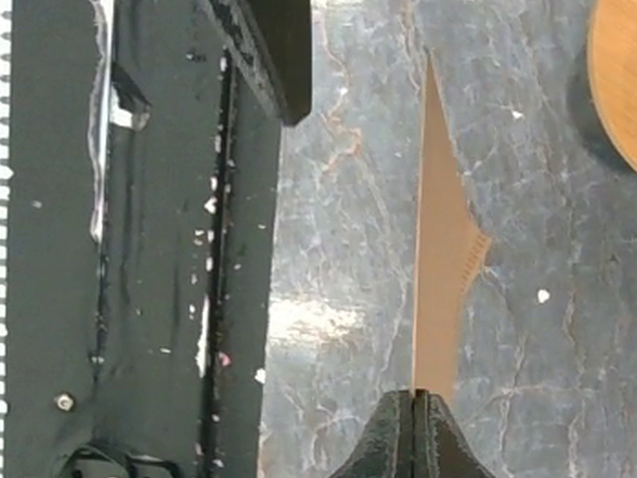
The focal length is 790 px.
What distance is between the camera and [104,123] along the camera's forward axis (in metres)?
0.444

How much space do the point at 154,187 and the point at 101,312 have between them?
0.076 meters

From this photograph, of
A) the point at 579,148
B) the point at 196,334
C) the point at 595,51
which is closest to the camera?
the point at 595,51

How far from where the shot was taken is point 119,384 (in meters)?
0.453

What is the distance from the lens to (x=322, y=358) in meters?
0.439

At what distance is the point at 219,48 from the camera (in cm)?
43.7

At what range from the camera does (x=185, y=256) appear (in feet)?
1.461

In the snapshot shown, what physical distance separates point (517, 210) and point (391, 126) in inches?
3.20

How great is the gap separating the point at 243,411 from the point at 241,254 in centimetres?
9.0

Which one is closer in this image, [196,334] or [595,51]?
[595,51]

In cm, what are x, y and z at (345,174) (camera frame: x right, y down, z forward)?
(1.6, -3.4, 43.2)

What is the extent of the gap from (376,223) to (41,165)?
182 millimetres

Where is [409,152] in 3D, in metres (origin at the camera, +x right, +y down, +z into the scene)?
(0.050, -0.046, 0.427)

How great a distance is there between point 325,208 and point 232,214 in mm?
51

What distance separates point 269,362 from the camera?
443 mm

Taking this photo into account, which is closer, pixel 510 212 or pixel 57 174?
pixel 510 212

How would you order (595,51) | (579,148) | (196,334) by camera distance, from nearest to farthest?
(595,51) → (579,148) → (196,334)

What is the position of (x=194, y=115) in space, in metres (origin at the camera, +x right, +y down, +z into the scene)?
(-0.064, -0.064, 0.441)

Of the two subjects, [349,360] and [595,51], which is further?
[349,360]

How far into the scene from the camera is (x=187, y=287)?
446mm

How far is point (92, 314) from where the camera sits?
45.0 cm

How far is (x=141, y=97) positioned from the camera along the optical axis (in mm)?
443

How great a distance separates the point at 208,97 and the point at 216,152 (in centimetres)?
2.9
